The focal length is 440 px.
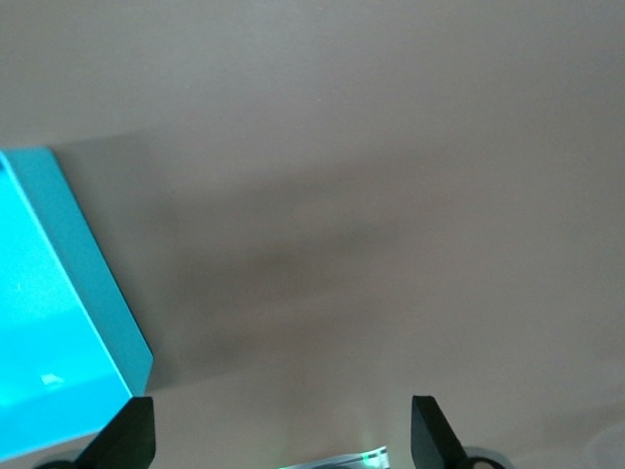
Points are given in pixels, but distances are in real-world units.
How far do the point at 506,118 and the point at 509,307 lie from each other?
10.21 inches

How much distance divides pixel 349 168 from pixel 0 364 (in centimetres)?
52.2

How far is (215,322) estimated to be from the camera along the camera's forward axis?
0.57 m

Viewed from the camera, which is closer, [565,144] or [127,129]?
[127,129]

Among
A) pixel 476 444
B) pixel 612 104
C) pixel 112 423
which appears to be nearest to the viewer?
pixel 112 423

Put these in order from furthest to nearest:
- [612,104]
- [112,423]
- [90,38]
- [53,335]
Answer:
[53,335], [612,104], [90,38], [112,423]

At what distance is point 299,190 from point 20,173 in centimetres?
28.5

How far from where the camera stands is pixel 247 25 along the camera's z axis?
1.507ft

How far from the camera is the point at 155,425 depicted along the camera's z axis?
2.053 feet

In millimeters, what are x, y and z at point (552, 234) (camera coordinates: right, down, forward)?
(317, 0, 572)

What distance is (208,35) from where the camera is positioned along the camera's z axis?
46.0 cm

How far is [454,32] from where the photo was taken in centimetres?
47.9

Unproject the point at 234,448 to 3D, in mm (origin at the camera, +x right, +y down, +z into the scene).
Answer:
(-118, 323, 651)

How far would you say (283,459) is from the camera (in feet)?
2.19

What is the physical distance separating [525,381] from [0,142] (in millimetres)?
763

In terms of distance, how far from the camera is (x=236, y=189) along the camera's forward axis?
1.698 ft

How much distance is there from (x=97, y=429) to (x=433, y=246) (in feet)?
1.50

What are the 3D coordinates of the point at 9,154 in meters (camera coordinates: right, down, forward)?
(-0.279, -0.073, 0.397)

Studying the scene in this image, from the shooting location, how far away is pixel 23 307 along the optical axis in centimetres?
54.4

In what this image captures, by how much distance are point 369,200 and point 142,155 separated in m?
0.27

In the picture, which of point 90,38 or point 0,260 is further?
point 0,260

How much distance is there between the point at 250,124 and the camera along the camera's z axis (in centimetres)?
49.4

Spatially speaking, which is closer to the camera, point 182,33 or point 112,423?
point 112,423
